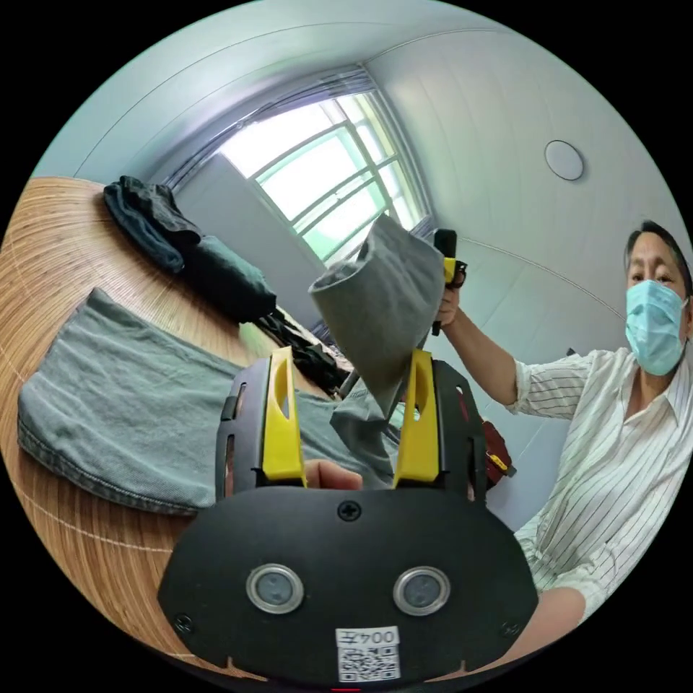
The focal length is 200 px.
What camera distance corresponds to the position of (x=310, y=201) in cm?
211.5

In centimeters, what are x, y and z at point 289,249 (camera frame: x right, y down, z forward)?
(-76.0, -128.5, 227.7)

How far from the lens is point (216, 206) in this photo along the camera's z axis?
1.561m

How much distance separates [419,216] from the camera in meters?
2.906

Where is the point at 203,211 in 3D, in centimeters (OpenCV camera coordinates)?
(-156.7, -151.7, 151.6)

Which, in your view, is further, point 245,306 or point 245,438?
point 245,306

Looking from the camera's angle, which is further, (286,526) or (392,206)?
(392,206)

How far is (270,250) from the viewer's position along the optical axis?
216.1cm

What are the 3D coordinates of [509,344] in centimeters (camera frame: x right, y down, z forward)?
(192.5, -10.1, 202.6)

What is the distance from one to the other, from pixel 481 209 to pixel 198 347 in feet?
11.438

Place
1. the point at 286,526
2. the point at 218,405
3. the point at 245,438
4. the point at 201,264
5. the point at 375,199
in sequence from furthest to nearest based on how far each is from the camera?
the point at 375,199 → the point at 201,264 → the point at 218,405 → the point at 245,438 → the point at 286,526

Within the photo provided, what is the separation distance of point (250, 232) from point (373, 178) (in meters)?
1.849

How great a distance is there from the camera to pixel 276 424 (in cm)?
7.5

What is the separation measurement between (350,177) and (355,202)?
1.224 ft

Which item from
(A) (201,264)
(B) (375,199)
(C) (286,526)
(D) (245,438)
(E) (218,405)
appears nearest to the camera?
(C) (286,526)

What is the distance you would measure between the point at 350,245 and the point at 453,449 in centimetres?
313.0

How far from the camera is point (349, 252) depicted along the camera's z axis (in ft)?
9.198

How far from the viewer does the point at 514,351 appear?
1949mm

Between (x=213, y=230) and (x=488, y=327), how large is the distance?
347.2 cm

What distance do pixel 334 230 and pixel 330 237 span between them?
0.114 metres

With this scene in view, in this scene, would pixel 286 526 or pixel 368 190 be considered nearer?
pixel 286 526

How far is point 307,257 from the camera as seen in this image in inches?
96.72

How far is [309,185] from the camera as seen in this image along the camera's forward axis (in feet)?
6.515
